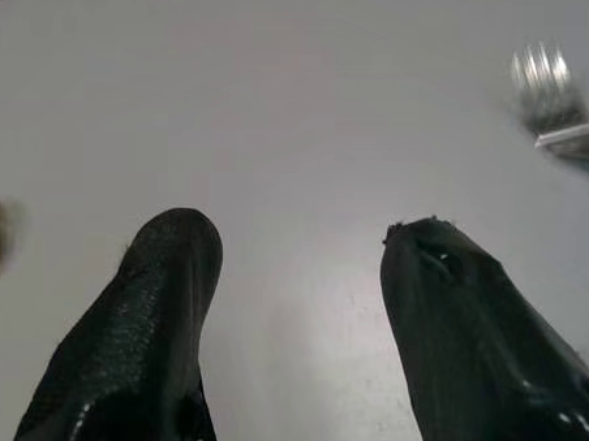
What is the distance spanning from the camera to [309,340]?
0.581 ft

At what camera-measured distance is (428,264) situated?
84 millimetres

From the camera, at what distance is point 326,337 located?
17.7 cm

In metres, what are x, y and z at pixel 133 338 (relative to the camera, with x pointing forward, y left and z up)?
(0.064, 0.020, -0.014)

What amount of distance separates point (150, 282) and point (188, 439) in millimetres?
24

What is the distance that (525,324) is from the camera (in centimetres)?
6.8

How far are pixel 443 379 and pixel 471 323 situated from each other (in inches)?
0.41

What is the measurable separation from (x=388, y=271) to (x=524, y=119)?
16.9 centimetres

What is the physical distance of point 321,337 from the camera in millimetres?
177

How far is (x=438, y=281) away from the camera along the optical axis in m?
0.080

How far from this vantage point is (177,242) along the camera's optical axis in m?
0.086

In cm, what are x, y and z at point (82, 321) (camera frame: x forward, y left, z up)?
(6.8, 2.7, -1.3)

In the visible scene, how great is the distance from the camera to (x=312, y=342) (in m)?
0.176

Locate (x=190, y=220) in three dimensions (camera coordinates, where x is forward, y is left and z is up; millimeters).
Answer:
(98, 19, 0)

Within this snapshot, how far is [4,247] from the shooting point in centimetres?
25.2
